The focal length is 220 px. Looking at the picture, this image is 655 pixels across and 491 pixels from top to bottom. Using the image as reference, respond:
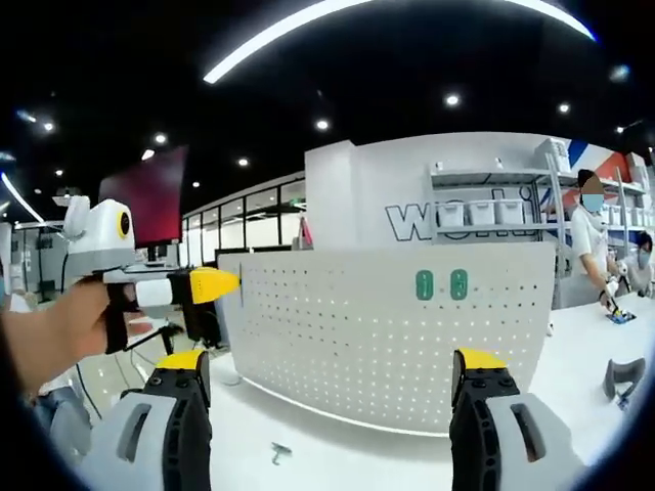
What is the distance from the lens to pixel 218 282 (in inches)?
6.67

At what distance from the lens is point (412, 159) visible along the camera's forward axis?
8.163ft

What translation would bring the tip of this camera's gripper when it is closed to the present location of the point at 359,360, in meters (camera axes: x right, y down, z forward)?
(0.039, 0.133, 0.218)

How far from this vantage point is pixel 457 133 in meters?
2.17

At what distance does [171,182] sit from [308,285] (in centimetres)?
60.9

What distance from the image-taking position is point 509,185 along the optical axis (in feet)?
6.21

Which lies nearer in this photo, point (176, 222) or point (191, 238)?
point (176, 222)

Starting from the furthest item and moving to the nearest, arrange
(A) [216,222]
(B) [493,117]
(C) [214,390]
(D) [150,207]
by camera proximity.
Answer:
(A) [216,222] → (B) [493,117] → (D) [150,207] → (C) [214,390]

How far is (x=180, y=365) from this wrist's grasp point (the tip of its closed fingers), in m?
0.10

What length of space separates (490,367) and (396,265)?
9.54 inches

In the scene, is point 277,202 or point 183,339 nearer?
point 183,339

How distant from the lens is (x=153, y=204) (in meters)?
0.56

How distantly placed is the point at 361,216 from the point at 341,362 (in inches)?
102.41

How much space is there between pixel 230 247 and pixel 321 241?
3084 mm

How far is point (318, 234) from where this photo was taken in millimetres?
2881

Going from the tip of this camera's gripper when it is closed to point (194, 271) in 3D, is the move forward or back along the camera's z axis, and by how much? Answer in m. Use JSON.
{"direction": "forward", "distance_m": 0.030}

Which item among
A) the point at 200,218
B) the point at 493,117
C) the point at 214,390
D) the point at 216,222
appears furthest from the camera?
the point at 200,218

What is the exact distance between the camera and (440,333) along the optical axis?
0.917 ft

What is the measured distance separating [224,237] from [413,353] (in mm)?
5505

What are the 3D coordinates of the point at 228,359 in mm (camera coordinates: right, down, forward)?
(-360, 375, 637)

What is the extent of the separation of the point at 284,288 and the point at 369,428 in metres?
0.35

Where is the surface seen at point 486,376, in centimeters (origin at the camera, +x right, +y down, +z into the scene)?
(6.9, 5.5, 6.5)

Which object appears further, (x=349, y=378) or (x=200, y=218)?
(x=200, y=218)

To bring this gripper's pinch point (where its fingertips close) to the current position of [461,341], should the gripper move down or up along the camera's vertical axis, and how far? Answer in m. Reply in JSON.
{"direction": "down", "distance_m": 0.077}

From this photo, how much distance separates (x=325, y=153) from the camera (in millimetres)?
2778

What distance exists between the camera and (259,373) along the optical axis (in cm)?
48.7

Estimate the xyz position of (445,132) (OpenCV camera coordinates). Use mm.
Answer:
(1523, -1606, 2253)
